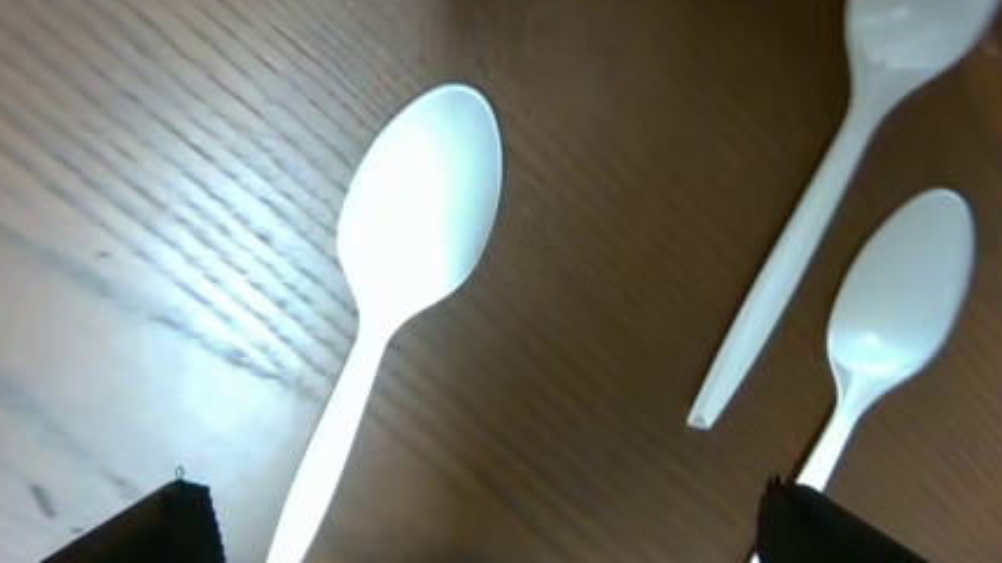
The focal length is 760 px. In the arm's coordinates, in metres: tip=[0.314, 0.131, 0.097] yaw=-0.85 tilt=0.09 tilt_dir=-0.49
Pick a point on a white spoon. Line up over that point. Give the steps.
White spoon: at (423, 188)
Where the gripper would land: (442, 210)
Gap right in the picture ≈ -0.005 m
Gap up in the picture ≈ 0.007 m
Picture right, in the arm's axes = (cos(yaw), sin(yaw)) = (cos(-0.85), sin(-0.85)) = (0.660, -0.751)
Picture up, in the arm's axes = (-sin(yaw), cos(yaw)) = (0.751, 0.660)
Move = gap right × picture right + gap up × picture up = -0.005 × (0.660, -0.751) + 0.007 × (0.751, 0.660) = (0.002, 0.008) m
Target = tip + move = (0.314, 0.131) + (0.002, 0.008) = (0.316, 0.139) m
Distance to move = √(0.002² + 0.008²) = 0.008 m
Already lined up (within 0.02 m)? 0.008 < 0.02, so yes
